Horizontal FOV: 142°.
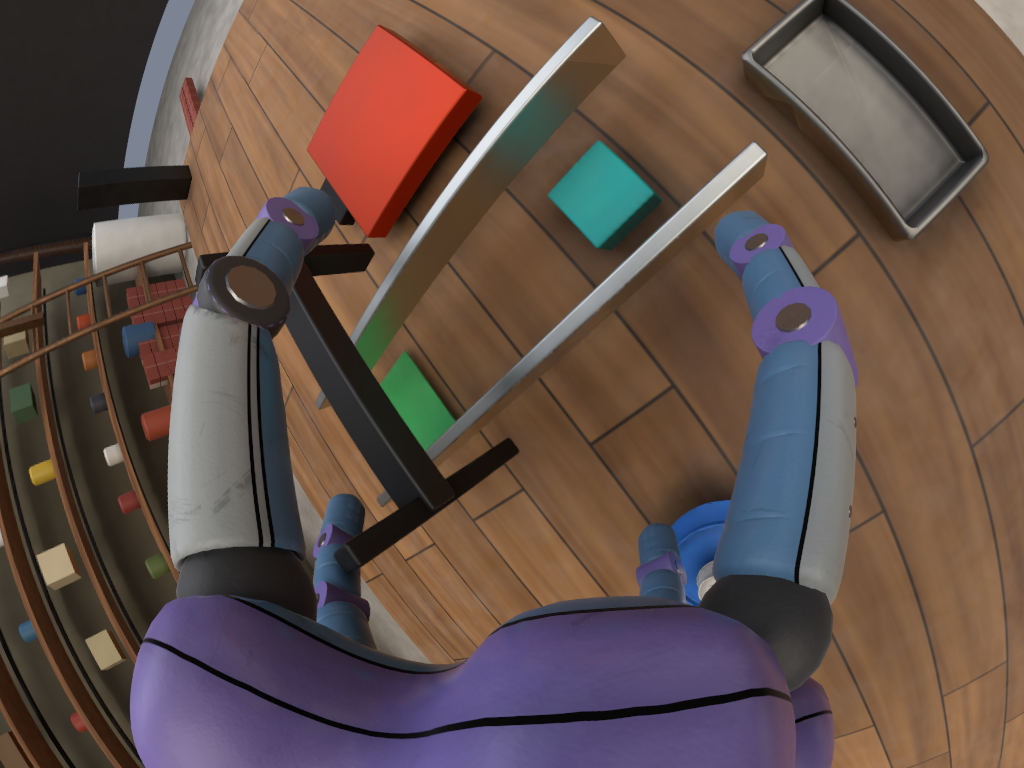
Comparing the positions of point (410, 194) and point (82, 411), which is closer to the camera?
point (410, 194)

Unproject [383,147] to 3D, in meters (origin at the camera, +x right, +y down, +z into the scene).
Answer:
(-0.105, -0.194, 0.289)

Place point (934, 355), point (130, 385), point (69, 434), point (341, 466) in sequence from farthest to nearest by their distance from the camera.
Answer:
point (130, 385) > point (69, 434) > point (341, 466) > point (934, 355)

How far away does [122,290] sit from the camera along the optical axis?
8.428 feet

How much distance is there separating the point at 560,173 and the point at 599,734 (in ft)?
0.975

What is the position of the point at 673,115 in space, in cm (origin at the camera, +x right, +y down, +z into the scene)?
(10.3, -17.1, 21.1)

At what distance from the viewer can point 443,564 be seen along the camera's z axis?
0.443 m

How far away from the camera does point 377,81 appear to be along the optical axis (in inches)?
10.85

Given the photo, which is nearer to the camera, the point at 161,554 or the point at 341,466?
the point at 341,466

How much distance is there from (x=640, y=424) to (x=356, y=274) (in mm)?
310

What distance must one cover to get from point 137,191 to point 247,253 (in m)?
0.931

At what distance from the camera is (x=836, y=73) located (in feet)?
0.468

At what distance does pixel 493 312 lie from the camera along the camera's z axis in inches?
12.63

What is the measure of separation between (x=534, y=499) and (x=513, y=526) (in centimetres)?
4.3

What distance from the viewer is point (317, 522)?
7.605 ft

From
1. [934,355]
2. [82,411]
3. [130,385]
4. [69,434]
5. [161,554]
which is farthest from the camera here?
[130,385]

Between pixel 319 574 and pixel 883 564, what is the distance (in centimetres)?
36.4

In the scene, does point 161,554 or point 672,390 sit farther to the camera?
point 161,554

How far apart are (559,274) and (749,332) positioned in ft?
0.444

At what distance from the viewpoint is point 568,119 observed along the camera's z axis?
0.810 feet

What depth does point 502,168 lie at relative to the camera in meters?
0.232

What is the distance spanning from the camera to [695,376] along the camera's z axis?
0.252 m

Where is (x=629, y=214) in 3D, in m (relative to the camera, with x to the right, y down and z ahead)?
(0.069, -0.099, 0.221)
